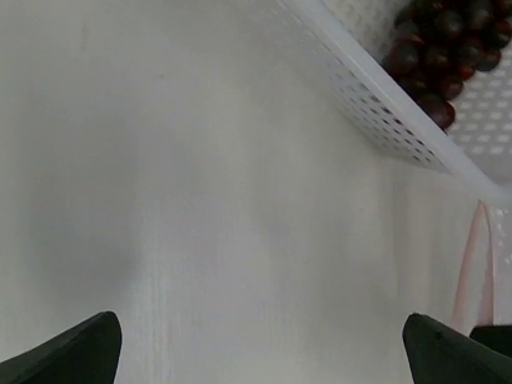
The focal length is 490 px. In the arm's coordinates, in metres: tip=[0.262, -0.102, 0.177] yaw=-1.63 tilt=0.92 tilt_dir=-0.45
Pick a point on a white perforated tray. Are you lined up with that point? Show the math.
White perforated tray: pixel (510, 124)
Spot straight below the gripper: (143, 281)
Gap right in the picture ≈ 0.228 m
Gap up in the picture ≈ 0.108 m
Picture right, in the arm's axes = (cos(yaw), sin(yaw)) = (cos(-1.63), sin(-1.63)) = (-0.059, -0.998)
Picture up, in the arm's axes = (-sin(yaw), cos(yaw)) = (0.998, -0.059)
Move = gap right × picture right + gap up × picture up = 0.228 × (-0.059, -0.998) + 0.108 × (0.998, -0.059) = (0.094, -0.234) m
Goal = tip + move = (0.262, -0.102) + (0.094, -0.234) = (0.356, -0.336) m
Length of the move = √(0.094² + (-0.234)²) = 0.252 m
Lined up (within 0.02 m)? 0.252 ≥ 0.02, so no
